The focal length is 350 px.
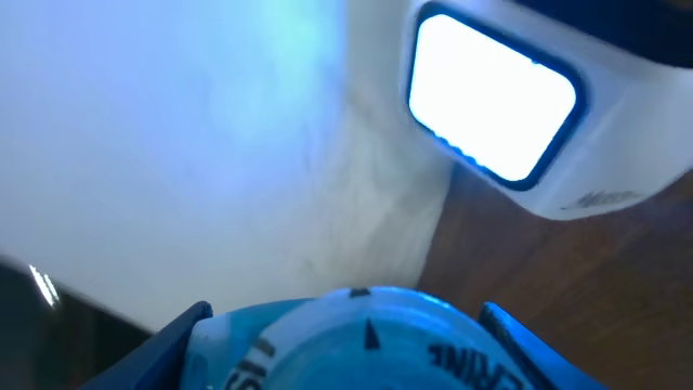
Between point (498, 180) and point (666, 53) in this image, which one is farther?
point (498, 180)

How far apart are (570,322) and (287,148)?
0.843 ft

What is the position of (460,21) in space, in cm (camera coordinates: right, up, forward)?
(4.9, 7.2, 14.6)

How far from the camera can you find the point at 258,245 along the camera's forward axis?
1.192 ft

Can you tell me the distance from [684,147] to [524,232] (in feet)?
0.495

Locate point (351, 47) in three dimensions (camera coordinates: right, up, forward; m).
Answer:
(0.005, 0.093, 0.222)

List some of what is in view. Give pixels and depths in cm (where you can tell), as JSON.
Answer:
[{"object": "white barcode scanner", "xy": [493, 98], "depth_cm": 15.4}, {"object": "blue cap", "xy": [357, 336]}]

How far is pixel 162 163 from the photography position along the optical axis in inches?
9.42

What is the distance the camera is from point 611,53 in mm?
114

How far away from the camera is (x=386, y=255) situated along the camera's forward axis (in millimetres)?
503

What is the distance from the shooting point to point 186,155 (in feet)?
0.793

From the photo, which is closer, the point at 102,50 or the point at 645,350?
the point at 102,50

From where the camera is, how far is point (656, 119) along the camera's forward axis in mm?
122

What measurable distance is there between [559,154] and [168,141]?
0.220 metres

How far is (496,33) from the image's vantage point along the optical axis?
13.6 cm

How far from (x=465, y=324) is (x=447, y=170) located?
0.319 meters

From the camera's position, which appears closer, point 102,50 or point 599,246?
point 102,50

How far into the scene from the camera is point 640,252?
19.5 centimetres
